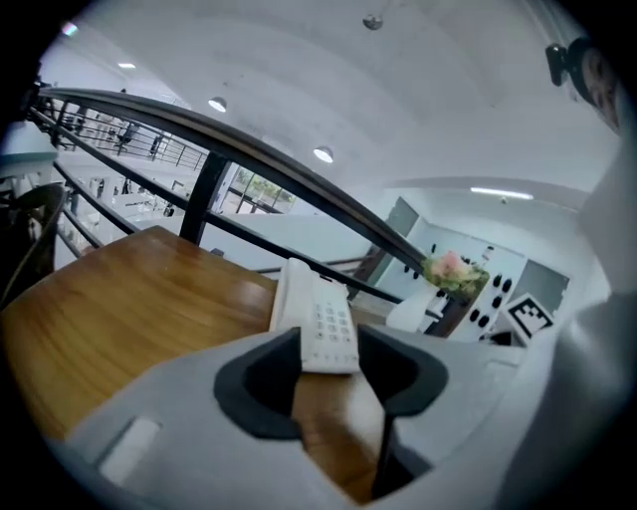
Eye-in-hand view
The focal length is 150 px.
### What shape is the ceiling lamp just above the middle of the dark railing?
The lamp is round.

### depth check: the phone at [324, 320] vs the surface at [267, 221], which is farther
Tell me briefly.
The surface at [267, 221] is further away.

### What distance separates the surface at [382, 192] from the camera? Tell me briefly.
About 286 centimetres from the camera.

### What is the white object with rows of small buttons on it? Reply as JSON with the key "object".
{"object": "telephone"}

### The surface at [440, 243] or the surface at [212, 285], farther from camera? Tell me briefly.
The surface at [440, 243] is more distant.

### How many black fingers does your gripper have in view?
Your gripper has two black fingers in view.

